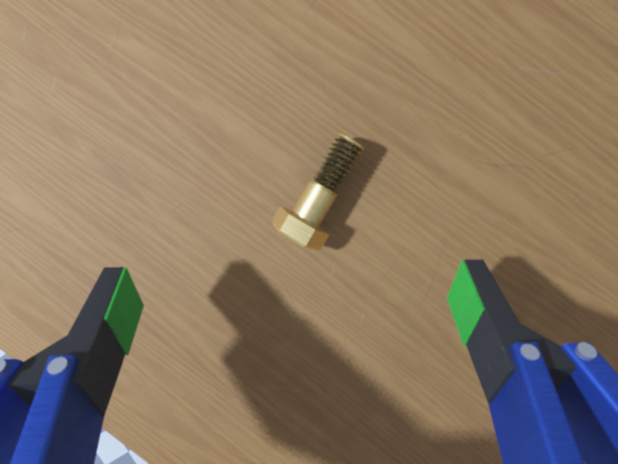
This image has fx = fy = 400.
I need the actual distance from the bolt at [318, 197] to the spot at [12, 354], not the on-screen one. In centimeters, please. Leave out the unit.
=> 15.4
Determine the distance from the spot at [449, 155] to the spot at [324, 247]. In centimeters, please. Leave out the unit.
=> 6.0
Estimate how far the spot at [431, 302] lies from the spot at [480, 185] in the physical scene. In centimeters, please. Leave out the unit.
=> 4.9
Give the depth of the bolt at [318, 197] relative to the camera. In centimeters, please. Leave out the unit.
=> 14.5
